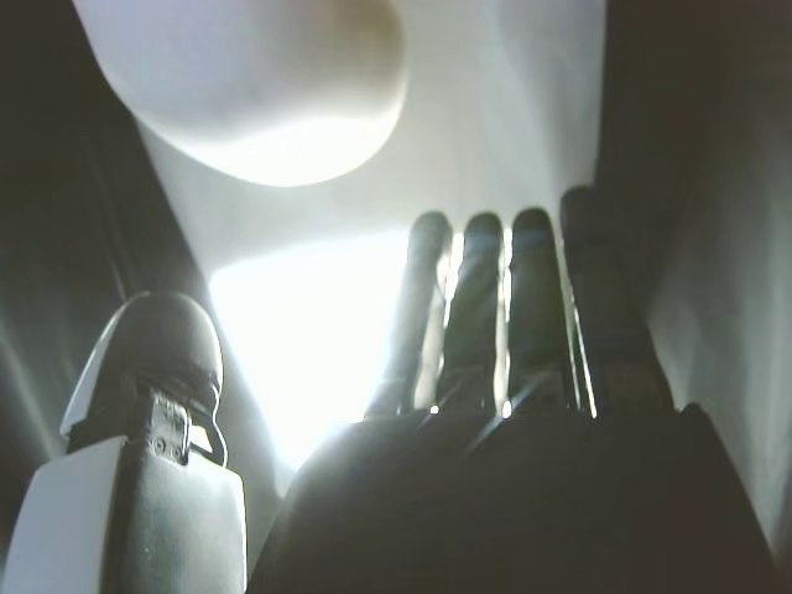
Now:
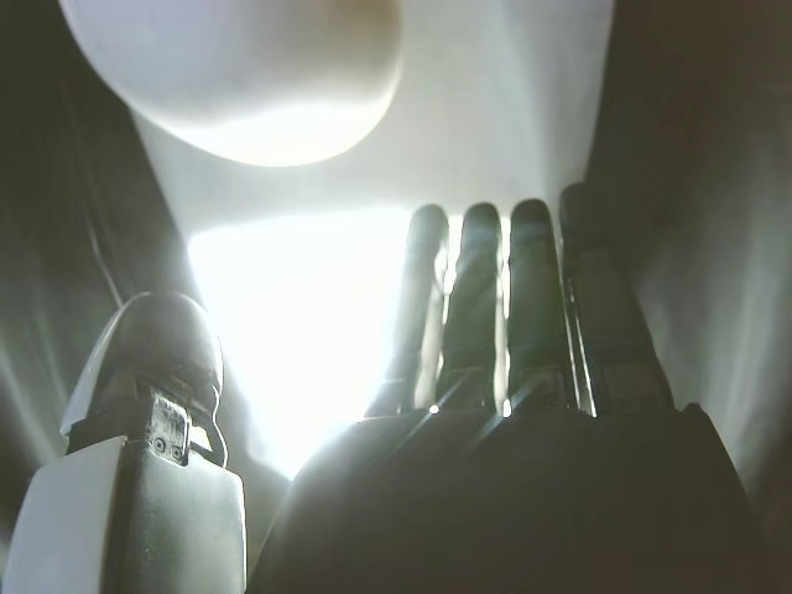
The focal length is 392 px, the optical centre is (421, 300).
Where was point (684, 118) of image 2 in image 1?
[690, 116]
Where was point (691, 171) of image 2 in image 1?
[702, 168]
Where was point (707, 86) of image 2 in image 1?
[710, 82]
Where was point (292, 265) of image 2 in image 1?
[307, 290]
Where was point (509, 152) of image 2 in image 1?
[516, 164]
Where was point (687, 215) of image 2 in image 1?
[703, 213]
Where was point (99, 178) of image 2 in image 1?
[120, 214]
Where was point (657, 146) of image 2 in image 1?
[665, 146]
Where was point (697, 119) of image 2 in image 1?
[703, 116]
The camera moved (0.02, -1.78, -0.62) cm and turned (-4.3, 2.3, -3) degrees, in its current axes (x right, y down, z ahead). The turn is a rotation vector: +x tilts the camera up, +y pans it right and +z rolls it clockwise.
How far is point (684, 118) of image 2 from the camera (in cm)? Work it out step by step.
Match in image 1: (690, 116)
Lens distortion: too large to triangulate
Estimated depth ≈ 42.6 cm
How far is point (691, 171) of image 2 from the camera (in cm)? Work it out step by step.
Match in image 1: (702, 168)
Lens distortion: too large to triangulate
Estimated depth ≈ 44.3 cm
